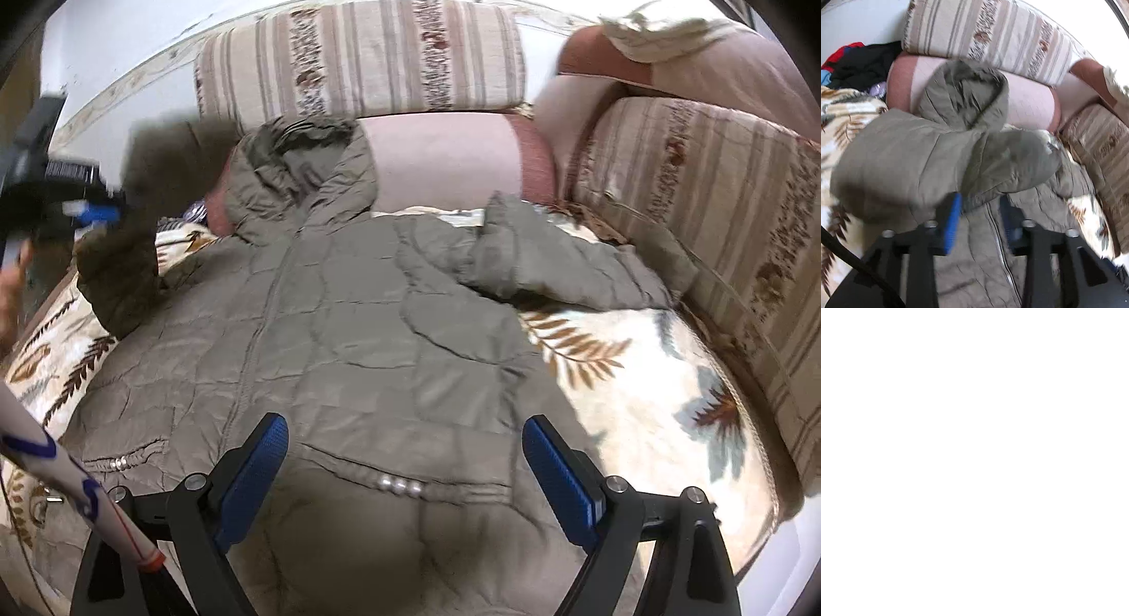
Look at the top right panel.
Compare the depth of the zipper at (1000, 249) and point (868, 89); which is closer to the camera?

Pretty sure it's the zipper at (1000, 249).

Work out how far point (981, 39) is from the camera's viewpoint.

About 39.0 cm.

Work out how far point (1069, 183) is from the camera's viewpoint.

Approximately 35.9 cm.

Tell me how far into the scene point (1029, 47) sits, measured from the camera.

44.0 cm, roughly.

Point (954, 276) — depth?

About 17.1 cm.

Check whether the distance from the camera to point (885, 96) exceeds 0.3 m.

Yep

